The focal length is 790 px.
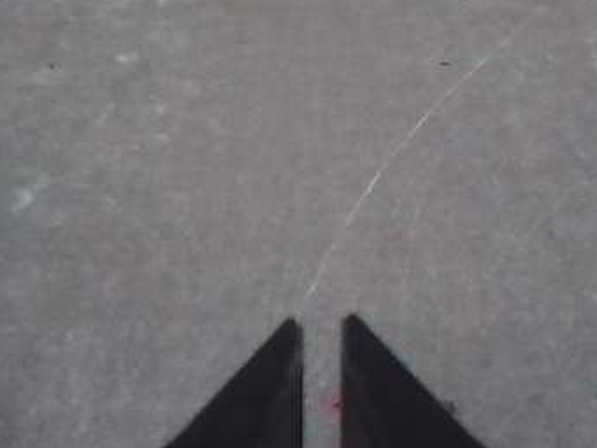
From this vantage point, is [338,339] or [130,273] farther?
[130,273]

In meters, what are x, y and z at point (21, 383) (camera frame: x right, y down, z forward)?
(-0.090, 0.051, 0.266)

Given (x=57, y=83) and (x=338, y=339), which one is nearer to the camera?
(x=338, y=339)

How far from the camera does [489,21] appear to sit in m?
0.51

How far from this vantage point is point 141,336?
283mm

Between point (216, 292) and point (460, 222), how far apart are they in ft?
0.36

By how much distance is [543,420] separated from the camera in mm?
262

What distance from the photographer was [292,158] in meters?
0.38

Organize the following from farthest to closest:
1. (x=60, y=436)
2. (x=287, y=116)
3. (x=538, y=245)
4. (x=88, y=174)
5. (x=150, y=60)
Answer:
(x=150, y=60) → (x=287, y=116) → (x=88, y=174) → (x=538, y=245) → (x=60, y=436)

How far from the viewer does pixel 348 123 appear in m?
0.40

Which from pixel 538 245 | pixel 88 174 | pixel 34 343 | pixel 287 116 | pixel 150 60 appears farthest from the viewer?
pixel 150 60

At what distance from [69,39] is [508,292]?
0.986ft

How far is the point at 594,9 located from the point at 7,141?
0.39m

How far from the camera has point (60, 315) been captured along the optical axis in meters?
0.29

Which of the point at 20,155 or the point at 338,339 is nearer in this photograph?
the point at 338,339

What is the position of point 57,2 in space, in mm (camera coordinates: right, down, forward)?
(-156, -143, 507)

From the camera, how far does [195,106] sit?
41.1 cm

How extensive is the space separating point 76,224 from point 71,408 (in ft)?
0.31

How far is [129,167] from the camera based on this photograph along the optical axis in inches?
14.37

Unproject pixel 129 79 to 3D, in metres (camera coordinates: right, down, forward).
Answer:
(-0.093, -0.079, 0.431)

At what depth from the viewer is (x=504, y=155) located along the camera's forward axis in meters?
0.39

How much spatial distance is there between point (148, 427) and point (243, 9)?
0.33 metres

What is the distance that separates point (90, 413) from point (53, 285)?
0.207 ft
